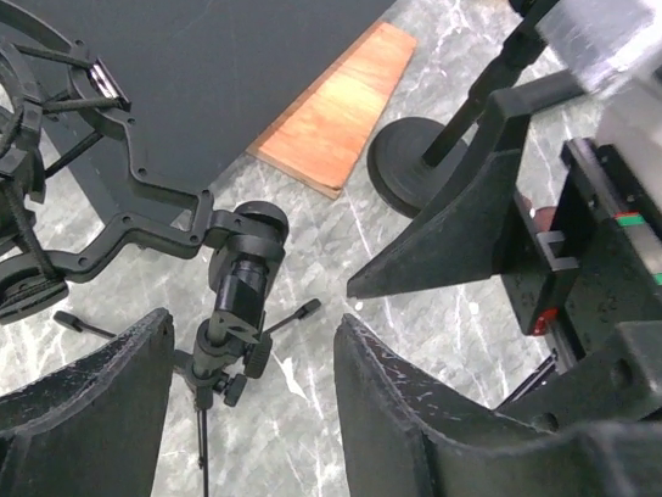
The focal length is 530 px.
<question>How far does the point at x=348, y=149 lie from the point of view of this shot, in inches? Reply in plain English.</question>
<answer>Estimated at 19.3 in.</answer>
<question>camera to the point at x=520, y=37 distance pls
In inches, please. Reply in plain English.</question>
<answer>It's 14.1 in away.</answer>
<question>Work out how far the point at x=540, y=27 is from the camera's viewpoint. In inches, please. Reply in plain English.</question>
<answer>About 6.5 in from the camera.</answer>
<question>I'd like the distance from the camera to the point at x=147, y=74. In inches, please. Reply in plain English.</question>
<answer>About 12.7 in.</answer>
<question>What's the z-distance of the point at x=15, y=339 from the camera, in inches? Reply in plain English.</question>
<answer>Estimated at 13.9 in.</answer>
<question>Need depth of the point at x=218, y=168 from the camera. In inches, please. Reply in plain English.</question>
<answer>Around 16.3 in.</answer>
<question>I'd like the distance from the camera to the point at x=652, y=241. In inches, please. Reply in plain English.</question>
<answer>That's 6.6 in.</answer>
<question>How far is the point at x=348, y=149 to the point at x=15, y=339, in inches? Reply in plain English.</question>
<answer>I get 12.5 in.</answer>
